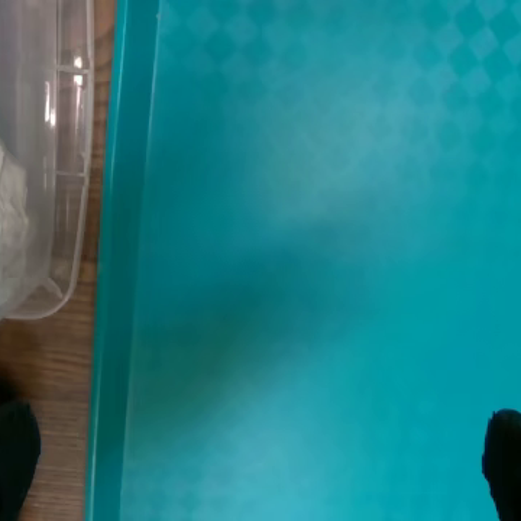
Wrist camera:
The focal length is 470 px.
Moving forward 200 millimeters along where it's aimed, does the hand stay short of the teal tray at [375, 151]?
No
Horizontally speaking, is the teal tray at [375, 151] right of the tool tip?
Yes
